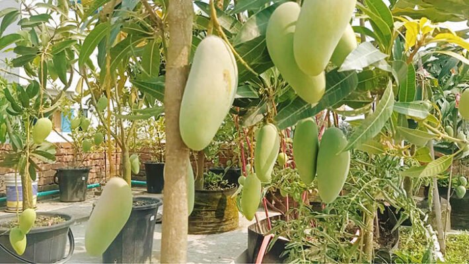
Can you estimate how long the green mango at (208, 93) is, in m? About 0.182 metres
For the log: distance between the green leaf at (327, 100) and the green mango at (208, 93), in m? About 0.220 metres
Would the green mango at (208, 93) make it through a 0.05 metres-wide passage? No
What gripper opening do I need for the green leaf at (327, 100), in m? About 0.058 metres
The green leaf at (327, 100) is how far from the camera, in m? About 1.122 metres
